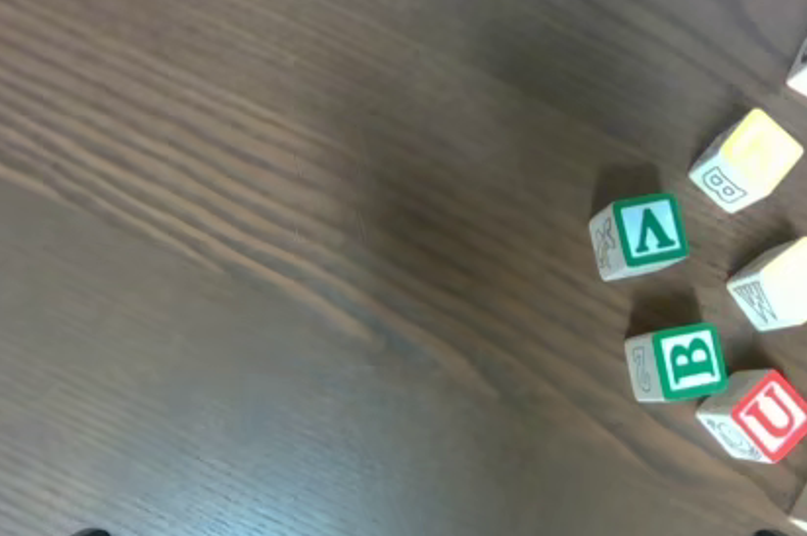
1. Determine whether the red-faced cube seen at [757, 417] is narrower than 2.8 cm.
no
2. The red-faced cube seen at [757, 417] from the yellow cube seen at [743, 165], distance in centimeters? Round it.
It comes to 11 cm.
